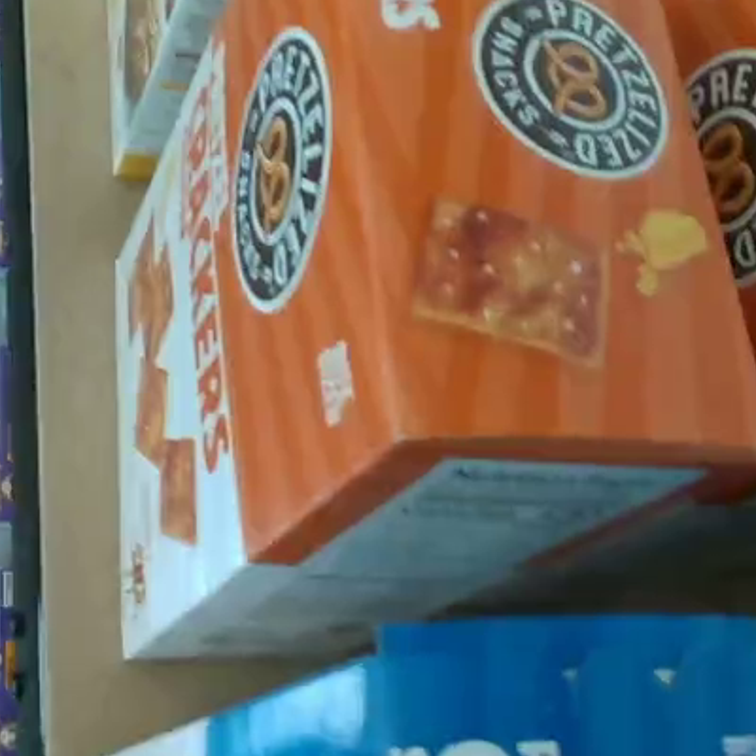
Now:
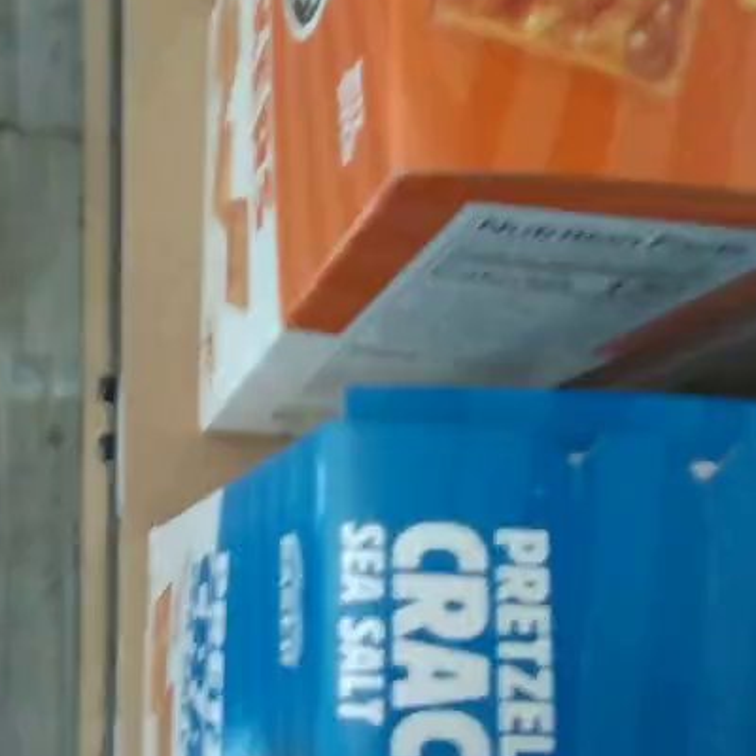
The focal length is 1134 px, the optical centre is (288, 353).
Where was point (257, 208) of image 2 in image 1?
[208, 450]
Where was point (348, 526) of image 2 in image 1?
[395, 750]
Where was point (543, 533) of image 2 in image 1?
[554, 743]
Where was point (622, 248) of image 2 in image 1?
[559, 485]
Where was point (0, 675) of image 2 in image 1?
out of view
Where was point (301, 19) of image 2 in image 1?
[262, 296]
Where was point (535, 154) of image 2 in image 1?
[504, 419]
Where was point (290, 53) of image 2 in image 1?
[248, 322]
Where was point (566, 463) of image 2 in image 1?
[562, 678]
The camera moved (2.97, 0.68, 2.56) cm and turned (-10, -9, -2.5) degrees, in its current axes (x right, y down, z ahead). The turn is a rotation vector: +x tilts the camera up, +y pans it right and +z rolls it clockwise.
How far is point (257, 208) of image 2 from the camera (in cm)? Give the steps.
Match in image 1: (208, 450)
Lens distortion: small
With the camera's turn undone = (208, 450) rotated by (10, 9, 2.5) degrees = (387, 252)
Parallax in x = 387 - 257 = 130 px
Pixels from centre = 387 - 288 = 99 px
Depth = (focal length * move right - pixels from centre * move ahead) / parallax = (1134 * 2.97 - 99 * 2.56) / 130 = (3367.98 - 253.44) / 130 = 3114.54 / 130 = 24.0 cm
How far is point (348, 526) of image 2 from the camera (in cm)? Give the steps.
Match in image 1: (395, 750)
Lens distortion: small
With the camera's turn undone = (395, 750) rotated by (10, 9, 2.5) degrees = (557, 554)
Parallax in x = 557 - 348 = 209 px
Pixels from centre = 557 - 288 = 269 px
Depth = (focal length * move right - pixels from centre * move ahead) / parallax = (1134 * 2.97 - 269 * 2.56) / 209 = (3367.98 - 688.64) / 209 = 2679.34 / 209 = 12.8 cm
